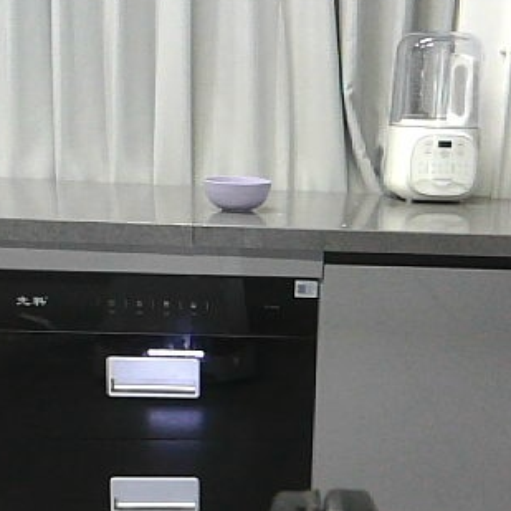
1. If this photo were flipped top-to-bottom, on which side of centre would the white blender be: right or left?
right
2. Would lifting the white blender straight up in the picture leave it on the right side of the image?
yes
